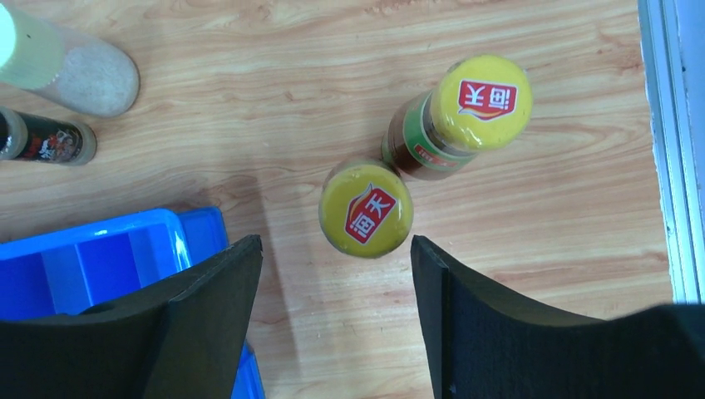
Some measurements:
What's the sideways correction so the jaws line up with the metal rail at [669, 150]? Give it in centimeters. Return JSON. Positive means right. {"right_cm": 29.7}
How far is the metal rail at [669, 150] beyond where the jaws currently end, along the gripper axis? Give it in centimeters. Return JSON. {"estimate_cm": 16.1}
